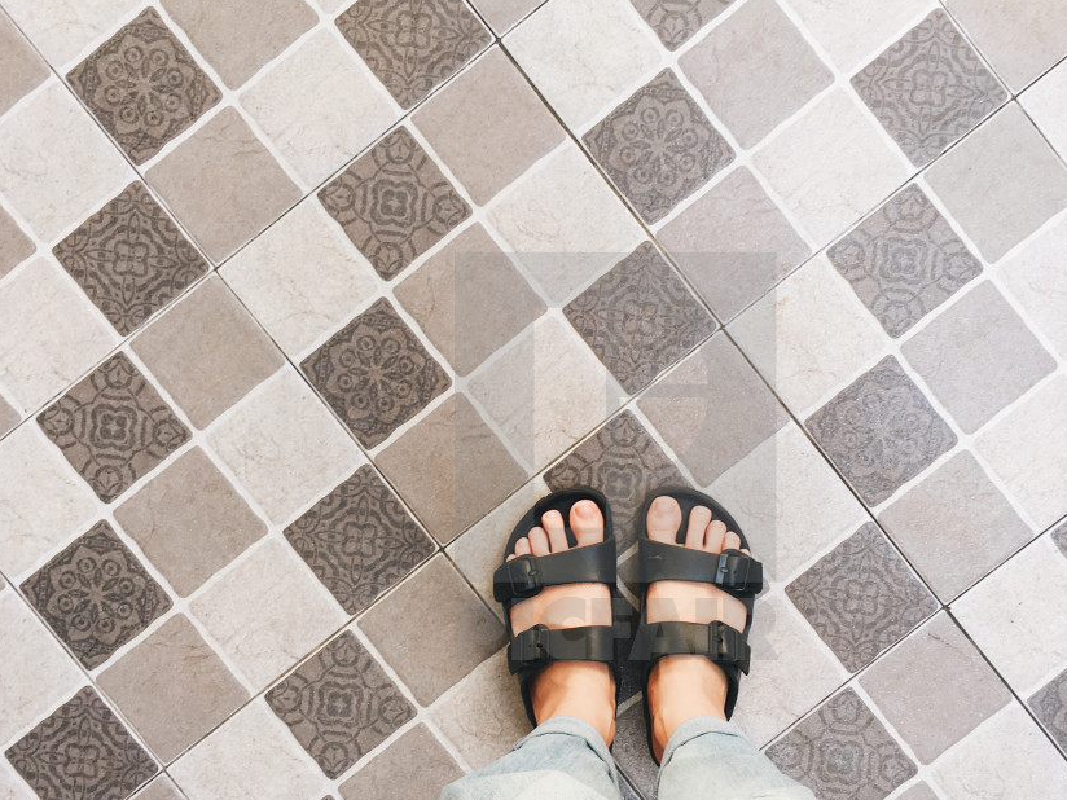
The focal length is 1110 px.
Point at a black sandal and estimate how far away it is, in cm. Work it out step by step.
Pixel: (696, 571)
Endpoints: (654, 760), (689, 491)
Size in pixels = sqrt((689 - 654)^2 + (760 - 491)^2) = 271 px
Real size ≈ 23.8 cm
Distance from the camera = focal length * real size / size in pixels = 1110 * 23.8 / 271 = 97.5 cm
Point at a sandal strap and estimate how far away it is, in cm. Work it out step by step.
Pixel: (556, 571)
Endpoints: (495, 584), (615, 557)
Size in pixels = sqrt((615 - 495)^2 + (584 - 557)^2) = 123 px
Real size ≈ 10.7 cm
Distance from the camera = focal length * real size / size in pixels = 1110 * 10.7 / 123 = 96.6 cm
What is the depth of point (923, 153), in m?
0.970
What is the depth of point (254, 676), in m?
0.980
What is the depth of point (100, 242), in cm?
97.1
